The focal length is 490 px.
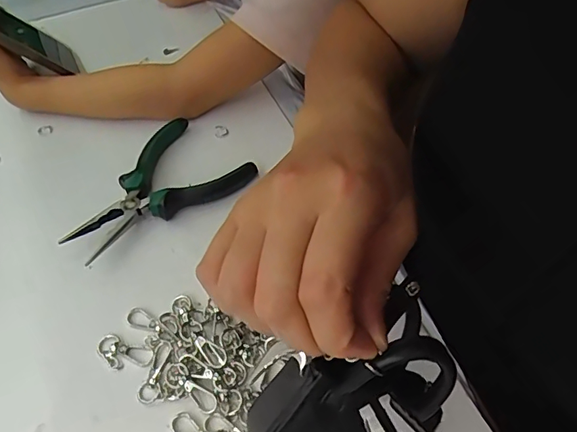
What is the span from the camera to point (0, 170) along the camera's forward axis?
43.8 cm

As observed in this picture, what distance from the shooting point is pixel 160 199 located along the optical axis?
38.4 centimetres

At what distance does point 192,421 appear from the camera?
0.299 meters

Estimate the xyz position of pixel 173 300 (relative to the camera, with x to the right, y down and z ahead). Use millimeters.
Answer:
(-82, 60, 348)

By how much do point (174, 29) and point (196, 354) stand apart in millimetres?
470

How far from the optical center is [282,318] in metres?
0.176

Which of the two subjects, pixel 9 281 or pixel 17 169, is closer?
pixel 9 281

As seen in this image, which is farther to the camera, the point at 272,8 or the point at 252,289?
the point at 272,8

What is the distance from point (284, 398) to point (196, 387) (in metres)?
0.106

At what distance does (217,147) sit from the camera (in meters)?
0.456

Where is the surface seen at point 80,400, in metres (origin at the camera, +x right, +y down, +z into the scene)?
(-0.131, 0.117, 0.309)

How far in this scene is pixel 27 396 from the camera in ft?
1.023

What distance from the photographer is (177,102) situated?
17.68 inches

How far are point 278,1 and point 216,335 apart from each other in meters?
0.290

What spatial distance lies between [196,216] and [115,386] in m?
0.142

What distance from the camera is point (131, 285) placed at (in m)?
0.358

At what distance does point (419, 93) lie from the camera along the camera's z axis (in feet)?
0.974

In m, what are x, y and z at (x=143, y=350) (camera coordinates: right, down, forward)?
(-0.097, 0.090, 0.327)

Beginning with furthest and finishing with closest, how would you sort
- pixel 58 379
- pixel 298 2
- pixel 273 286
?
pixel 298 2, pixel 58 379, pixel 273 286

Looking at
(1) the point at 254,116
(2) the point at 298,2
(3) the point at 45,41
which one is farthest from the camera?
(3) the point at 45,41

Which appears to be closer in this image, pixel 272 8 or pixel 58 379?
pixel 58 379

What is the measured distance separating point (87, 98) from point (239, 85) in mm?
140

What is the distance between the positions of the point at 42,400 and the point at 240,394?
126 mm
